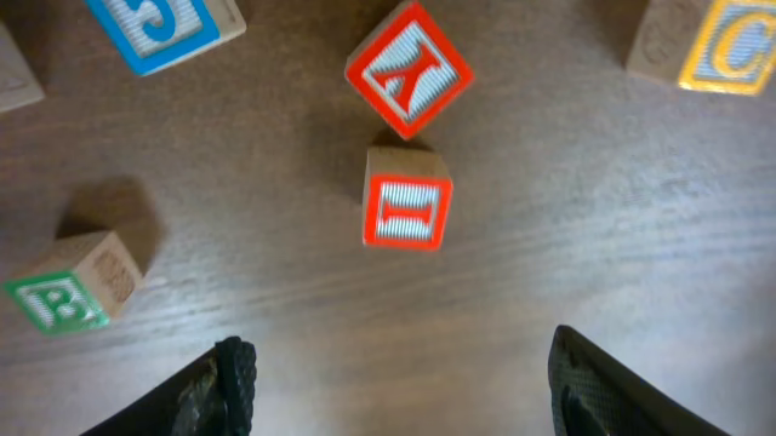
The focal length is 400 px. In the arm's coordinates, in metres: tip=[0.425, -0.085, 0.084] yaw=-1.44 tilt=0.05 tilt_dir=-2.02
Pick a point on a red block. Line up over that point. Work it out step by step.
Red block: at (408, 189)
Where the gripper would land: (379, 232)
Offset right in the picture ≈ 0.010 m
Offset up in the picture ≈ 0.018 m
Picture right, in the arm's axes = (cos(yaw), sin(yaw)) = (cos(-1.44), sin(-1.44)) = (0.130, -0.991)
Picture up, in the arm's axes = (-sin(yaw), cos(yaw)) = (0.991, 0.130)
Move = offset right * picture right + offset up * picture up = 0.010 * (0.130, -0.991) + 0.018 * (0.991, 0.130) = (0.019, -0.008) m
Target = tip + move = (0.425, -0.085) + (0.019, -0.008) = (0.444, -0.093) m
Length of the move = sqrt(0.019^2 + (-0.008)^2) = 0.021 m
Lined up before moving (within 0.02 m)? 0.021 >= 0.02, so no
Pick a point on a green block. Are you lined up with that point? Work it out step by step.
Green block: at (63, 309)
Where the gripper would land: (379, 232)
Offset right in the picture ≈ -0.130 m
Offset up in the picture ≈ -0.035 m
Picture right, in the arm's axes = (cos(yaw), sin(yaw)) = (cos(-1.44), sin(-1.44)) = (0.130, -0.991)
Picture up, in the arm's axes = (-sin(yaw), cos(yaw)) = (0.991, 0.130)
Move = offset right * picture right + offset up * picture up = -0.130 * (0.130, -0.991) + (-0.035) * (0.991, 0.130) = (-0.052, 0.124) m
Target = tip + move = (0.425, -0.085) + (-0.052, 0.124) = (0.373, 0.039) m
Length of the move = sqrt((-0.052)^2 + 0.124^2) = 0.134 m
Lined up (within 0.02 m)? 0.134 >= 0.02, so no
